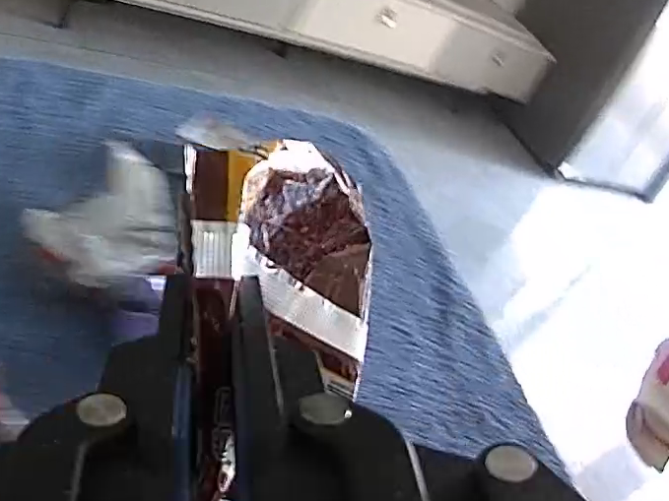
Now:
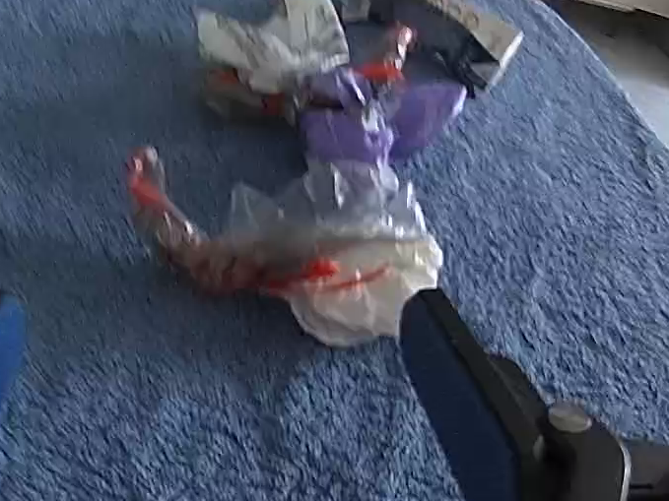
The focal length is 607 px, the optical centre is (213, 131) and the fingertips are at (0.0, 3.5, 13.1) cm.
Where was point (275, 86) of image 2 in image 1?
[94, 282]
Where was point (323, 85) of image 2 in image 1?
[132, 290]
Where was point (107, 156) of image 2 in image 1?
out of view
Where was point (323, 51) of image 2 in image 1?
[139, 240]
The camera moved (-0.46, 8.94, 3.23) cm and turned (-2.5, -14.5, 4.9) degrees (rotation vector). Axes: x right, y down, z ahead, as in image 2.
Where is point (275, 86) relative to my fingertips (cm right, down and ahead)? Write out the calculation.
In image 1: (94, 282)
Lens distortion: small
Without the rotation = (94, 282) rotated by (2.5, 14.5, -4.9) degrees = (261, 255)
Parallax in y = 255 - 86 = 169 px
Pixels from centre = 255 - 131 = 124 px
Depth = (focal length * move down - pixels from centre * move ahead) / parallax = (607 * 8.94 - 124 * 3.23) / 169 = (5426.58 - 400.52) / 169 = 5026.06 / 169 = 29.7 cm
Right of the camera = (x - centre x) * depth / focal length = (275 - 213) * 29.7 / 607 = 3.0 cm
Down from the camera = (y - centre y) * depth / focal length = (86 - 131) * 29.7 / 607 = -2.2 cm
From the fingertips = (right, down, depth) - fingertips = (3.0, -2.2, 29.7) - (0.0, 3.5, 13.1) = (3.0, -5.7, 16.6) cm
Is that point where the fingertips would close? no
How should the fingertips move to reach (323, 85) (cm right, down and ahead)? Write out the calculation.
In image 1: (132, 290)
Lens distortion: small
Without the rotation = (132, 290) rotated by (2.5, 14.5, -4.9) degrees = (299, 262)
Parallax in y = 262 - 85 = 177 px
Pixels from centre = 262 - 131 = 131 px
Depth = (focal length * move down - pixels from centre * move ahead) / parallax = (607 * 8.94 - 131 * 3.23) / 177 = (5426.58 - 423.13) / 177 = 5003.45 / 177 = 28.3 cm
Right of the camera = (x - centre x) * depth / focal length = (323 - 213) * 28.3 / 607 = 5.1 cm
Down from the camera = (y - centre y) * depth / focal length = (85 - 131) * 28.3 / 607 = -2.1 cm
From the fingertips = (right, down, depth) - fingertips = (5.1, -2.1, 28.3) - (0.0, 3.5, 13.1) = (5.1, -5.6, 15.2) cm
Is that point where the fingertips would close? no
